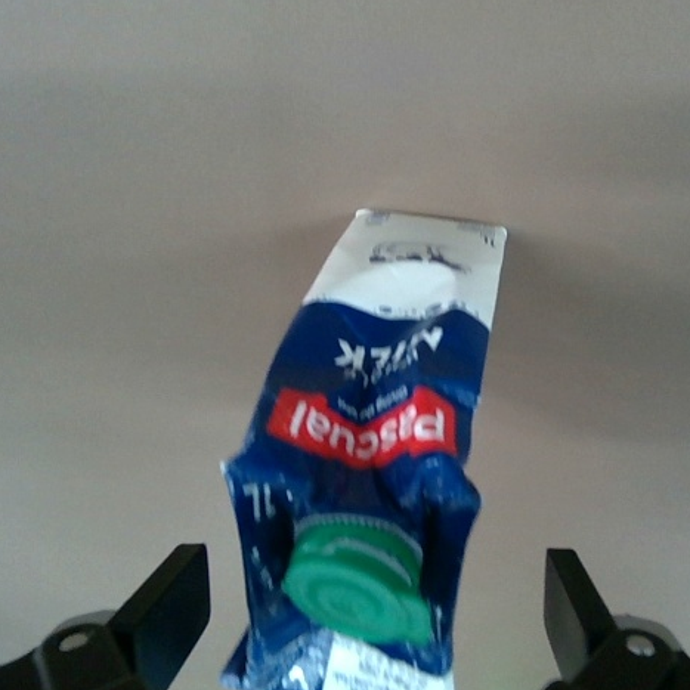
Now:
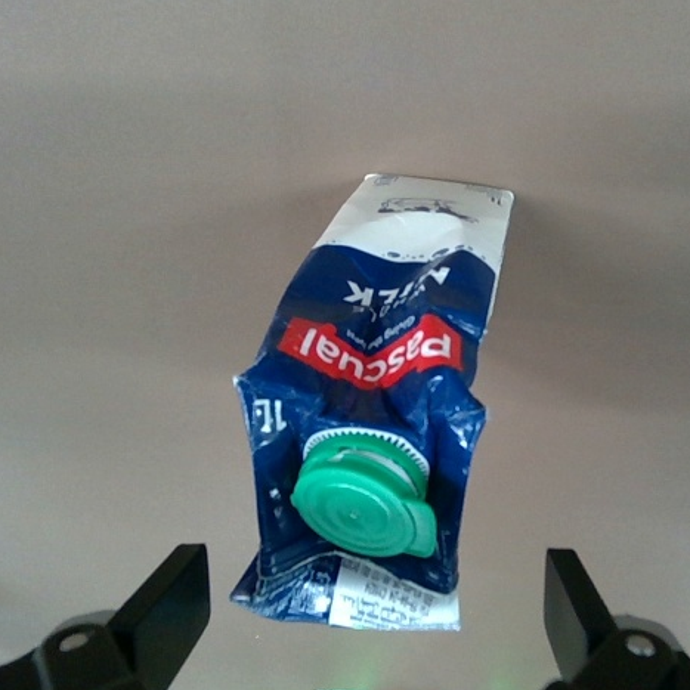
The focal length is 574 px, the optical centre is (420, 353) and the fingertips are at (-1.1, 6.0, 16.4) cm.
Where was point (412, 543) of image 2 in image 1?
[406, 632]
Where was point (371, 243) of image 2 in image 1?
[363, 297]
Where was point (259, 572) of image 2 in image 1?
[248, 657]
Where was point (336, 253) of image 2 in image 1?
[326, 311]
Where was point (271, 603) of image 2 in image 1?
[261, 684]
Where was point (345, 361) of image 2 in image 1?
[336, 436]
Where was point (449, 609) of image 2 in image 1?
[444, 688]
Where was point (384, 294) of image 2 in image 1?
[376, 355]
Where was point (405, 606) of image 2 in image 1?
[399, 686]
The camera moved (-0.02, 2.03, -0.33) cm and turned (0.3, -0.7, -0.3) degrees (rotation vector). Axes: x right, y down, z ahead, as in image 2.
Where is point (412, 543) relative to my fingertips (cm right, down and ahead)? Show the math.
Match in image 1: (406, 632)
Lens distortion: small
With the camera's turn undone = (406, 632) rotated by (-0.3, 0.7, 0.3) degrees = (412, 636)
Disparity in y = 636 - 543 = 93 px
Pixels from centre = 636 - 353 = 283 px
Depth = (focal length × move down - pixels from centre × move ahead) / disparity = (574 × 2.03 - 283 × (-0.33)) / 93 = (1165.22 - (-93.39)) / 93 = 1258.61 / 93 = 13.5 cm
Right of the camera = (x - centre x) × depth / focal length = (412 - 420) × 13.5 / 574 = -0.2 cm
Down from the camera = (y - centre y) × depth / focal length = (543 - 353) × 13.5 / 574 = 4.5 cm
From the fingertips = (right, down, depth) - fingertips = (-0.2, 4.5, 13.5) - (-1.1, 6.0, 16.4) = (0.9, -1.5, -2.9) cm
If I closed now, would that point be between the fingertips? maybe
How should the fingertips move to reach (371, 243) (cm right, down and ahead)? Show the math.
Match in image 1: (363, 297)
Lens distortion: small
With the camera's turn undone = (363, 297) rotated by (-0.3, 0.7, 0.3) degrees = (370, 300)
Disparity in y = 300 - 243 = 57 px
Pixels from centre = 300 - 353 = -53 px
Depth = (focal length × move down - pixels from centre × move ahead) / disparity = (574 × 2.03 - (-53) × (-0.33)) / 57 = (1165.22 - 17.49) / 57 = 1147.73 / 57 = 20.1 cm
Right of the camera = (x - centre x) × depth / focal length = (371 - 420) × 20.1 / 574 = -1.7 cm
Down from the camera = (y - centre y) × depth / focal length = (243 - 353) × 20.1 / 574 = -3.9 cm
From the fingertips = (right, down, depth) - fingertips = (-1.7, -3.9, 20.1) - (-1.1, 6.0, 16.4) = (-0.6, -9.9, 3.7) cm
If I closed now, would that point be between the fingertips? no
